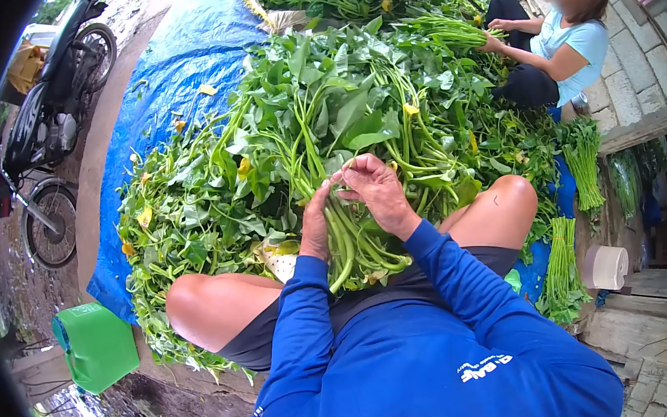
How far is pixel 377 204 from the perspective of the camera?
0.39 metres

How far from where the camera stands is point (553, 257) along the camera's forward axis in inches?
29.77

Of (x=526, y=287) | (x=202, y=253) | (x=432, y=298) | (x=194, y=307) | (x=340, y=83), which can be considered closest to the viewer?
(x=194, y=307)

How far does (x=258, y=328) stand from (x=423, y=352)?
270 mm

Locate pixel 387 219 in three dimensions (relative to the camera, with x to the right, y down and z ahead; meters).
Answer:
(0.085, 0.017, 0.392)

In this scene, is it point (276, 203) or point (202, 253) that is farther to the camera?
point (276, 203)

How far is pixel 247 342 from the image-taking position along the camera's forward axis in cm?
36.2

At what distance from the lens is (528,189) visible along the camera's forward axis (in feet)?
1.27

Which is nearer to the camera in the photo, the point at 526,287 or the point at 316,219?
the point at 316,219

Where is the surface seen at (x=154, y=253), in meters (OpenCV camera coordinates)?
(-0.503, 0.120, 0.556)

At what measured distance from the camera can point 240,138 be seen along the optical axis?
617 mm

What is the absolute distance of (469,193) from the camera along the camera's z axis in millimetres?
467

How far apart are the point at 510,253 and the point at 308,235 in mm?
408

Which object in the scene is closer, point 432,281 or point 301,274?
point 432,281

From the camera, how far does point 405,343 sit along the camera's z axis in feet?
0.94

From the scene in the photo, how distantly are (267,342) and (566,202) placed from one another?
4.369ft

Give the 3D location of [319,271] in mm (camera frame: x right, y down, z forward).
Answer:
(-26, 116, 449)

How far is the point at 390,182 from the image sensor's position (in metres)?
0.40

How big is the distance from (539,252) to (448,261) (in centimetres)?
80.4

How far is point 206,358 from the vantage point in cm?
66.4

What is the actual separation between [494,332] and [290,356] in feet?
1.04

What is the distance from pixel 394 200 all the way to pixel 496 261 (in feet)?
0.84

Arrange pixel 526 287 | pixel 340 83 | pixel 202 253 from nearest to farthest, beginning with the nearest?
pixel 340 83
pixel 202 253
pixel 526 287
